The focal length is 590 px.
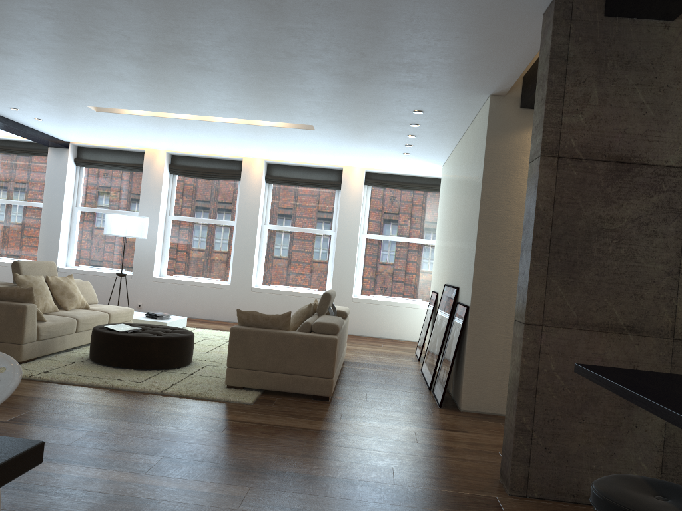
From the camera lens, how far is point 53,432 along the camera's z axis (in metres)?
3.83

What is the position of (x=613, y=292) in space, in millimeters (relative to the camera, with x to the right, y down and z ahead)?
(1610, 218, 3486)

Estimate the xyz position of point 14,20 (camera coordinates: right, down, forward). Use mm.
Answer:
(-2686, -1930, 4856)

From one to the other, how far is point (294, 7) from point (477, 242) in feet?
8.89

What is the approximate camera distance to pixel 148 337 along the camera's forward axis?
589cm

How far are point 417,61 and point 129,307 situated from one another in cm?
792

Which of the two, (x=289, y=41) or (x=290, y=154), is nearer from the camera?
(x=289, y=41)

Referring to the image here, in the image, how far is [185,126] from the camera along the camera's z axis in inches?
330

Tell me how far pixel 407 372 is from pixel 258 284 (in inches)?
178

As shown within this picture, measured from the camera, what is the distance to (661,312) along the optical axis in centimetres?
347

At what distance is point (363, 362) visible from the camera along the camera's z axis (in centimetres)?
779

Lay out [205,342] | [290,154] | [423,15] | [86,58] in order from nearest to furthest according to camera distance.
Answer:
[423,15], [86,58], [205,342], [290,154]

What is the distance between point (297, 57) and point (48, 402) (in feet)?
11.2

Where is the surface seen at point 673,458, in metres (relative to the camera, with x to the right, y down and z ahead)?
(1.94, 1.19, 3.45)

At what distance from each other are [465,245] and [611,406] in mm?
2915

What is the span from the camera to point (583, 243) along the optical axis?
3.50 m

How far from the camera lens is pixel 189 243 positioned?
36.6 ft

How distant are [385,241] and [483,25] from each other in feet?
23.0

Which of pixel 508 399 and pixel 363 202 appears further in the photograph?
pixel 363 202

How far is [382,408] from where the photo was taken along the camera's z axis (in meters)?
5.33

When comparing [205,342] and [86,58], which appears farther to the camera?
[205,342]

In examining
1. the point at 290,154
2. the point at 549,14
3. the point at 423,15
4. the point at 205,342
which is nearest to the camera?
the point at 549,14

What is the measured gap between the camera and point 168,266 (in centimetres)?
1117
